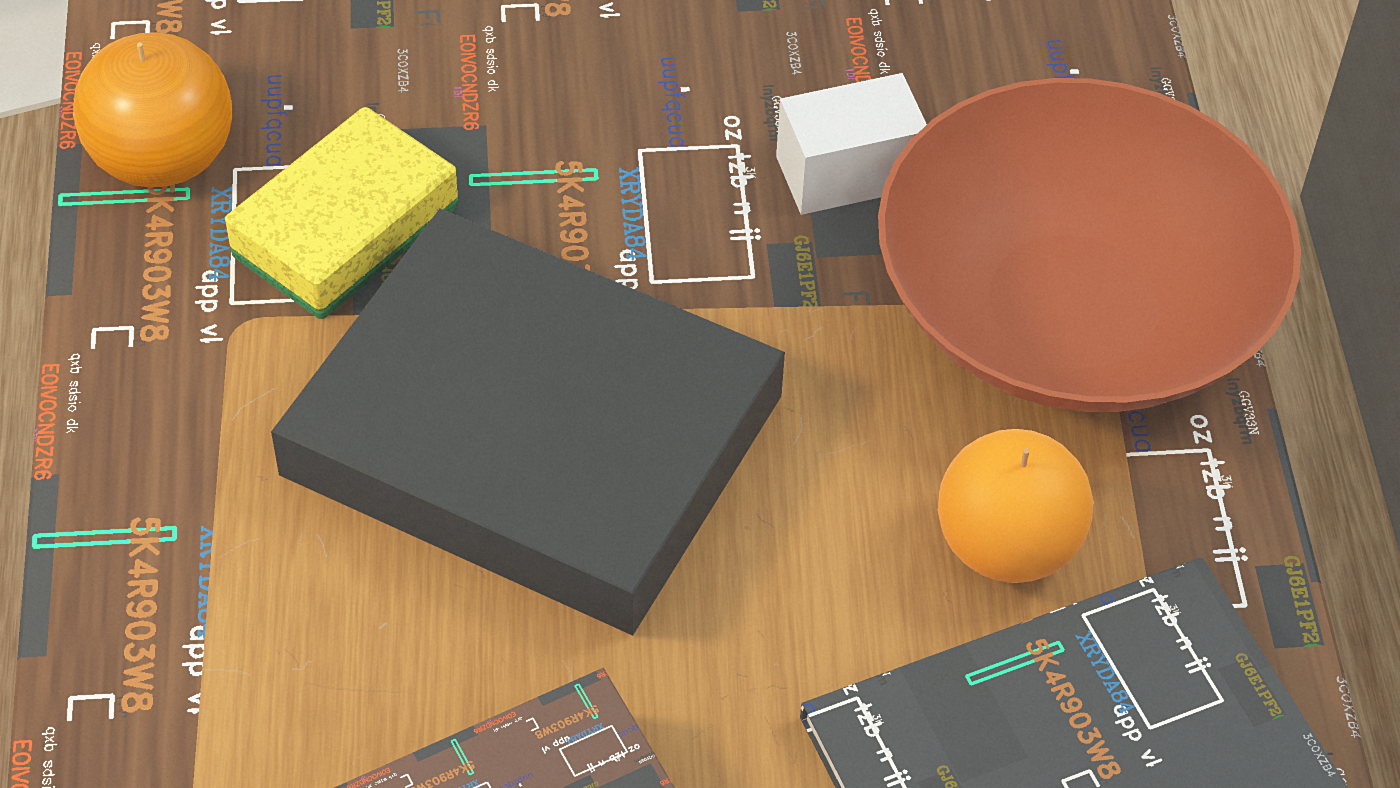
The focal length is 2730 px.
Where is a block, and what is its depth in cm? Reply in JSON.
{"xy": [845, 140], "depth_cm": 126.5}
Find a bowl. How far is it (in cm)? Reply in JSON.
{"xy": [1088, 243], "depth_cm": 127.8}
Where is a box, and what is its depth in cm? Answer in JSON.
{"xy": [531, 418], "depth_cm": 117.3}
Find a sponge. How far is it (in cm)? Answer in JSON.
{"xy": [341, 212], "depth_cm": 124.8}
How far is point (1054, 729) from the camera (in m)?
1.112
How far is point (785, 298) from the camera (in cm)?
126.0
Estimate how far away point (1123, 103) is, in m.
1.275
